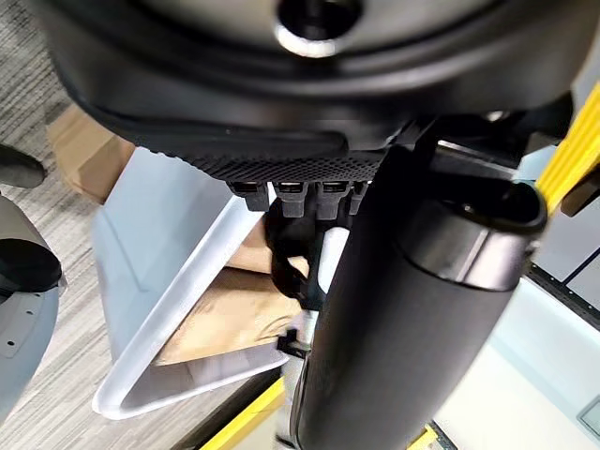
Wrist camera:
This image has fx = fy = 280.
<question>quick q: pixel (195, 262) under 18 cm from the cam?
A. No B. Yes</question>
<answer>A. No</answer>
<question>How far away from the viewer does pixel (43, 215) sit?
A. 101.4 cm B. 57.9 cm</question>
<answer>B. 57.9 cm</answer>
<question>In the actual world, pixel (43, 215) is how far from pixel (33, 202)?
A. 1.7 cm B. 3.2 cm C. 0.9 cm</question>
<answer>B. 3.2 cm</answer>
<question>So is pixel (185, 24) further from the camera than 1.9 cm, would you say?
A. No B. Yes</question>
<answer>B. Yes</answer>
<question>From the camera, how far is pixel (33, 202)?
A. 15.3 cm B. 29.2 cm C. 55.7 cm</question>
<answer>C. 55.7 cm</answer>
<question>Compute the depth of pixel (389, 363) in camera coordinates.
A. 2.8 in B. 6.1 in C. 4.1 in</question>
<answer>A. 2.8 in</answer>
